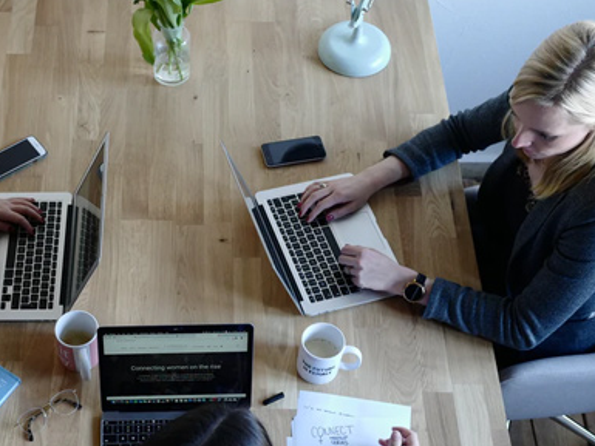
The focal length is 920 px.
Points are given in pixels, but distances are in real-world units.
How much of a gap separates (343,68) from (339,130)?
0.59 feet

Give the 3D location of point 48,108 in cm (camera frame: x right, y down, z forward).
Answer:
(-55, -26, 200)

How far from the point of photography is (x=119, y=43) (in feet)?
7.10

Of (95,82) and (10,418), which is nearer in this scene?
(10,418)

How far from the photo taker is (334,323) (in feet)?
5.65

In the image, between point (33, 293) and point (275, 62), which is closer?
point (33, 293)

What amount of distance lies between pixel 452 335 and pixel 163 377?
21.4 inches

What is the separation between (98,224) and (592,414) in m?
1.52

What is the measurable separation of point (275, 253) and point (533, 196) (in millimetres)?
501

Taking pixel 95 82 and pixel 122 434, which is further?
pixel 95 82

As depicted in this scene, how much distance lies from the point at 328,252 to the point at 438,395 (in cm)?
35

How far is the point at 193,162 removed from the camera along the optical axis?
194 cm

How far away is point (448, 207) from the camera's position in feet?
6.34

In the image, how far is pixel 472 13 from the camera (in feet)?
8.35

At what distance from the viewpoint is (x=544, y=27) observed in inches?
102

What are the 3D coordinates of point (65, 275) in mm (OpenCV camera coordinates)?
(-442, 100, 1711)

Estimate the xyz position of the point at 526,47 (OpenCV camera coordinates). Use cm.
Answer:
(62, -48, 266)

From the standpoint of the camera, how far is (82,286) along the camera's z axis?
168 cm

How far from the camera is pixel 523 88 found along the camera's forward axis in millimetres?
1652

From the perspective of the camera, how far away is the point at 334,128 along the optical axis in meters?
2.04

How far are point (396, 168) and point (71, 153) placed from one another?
68 centimetres
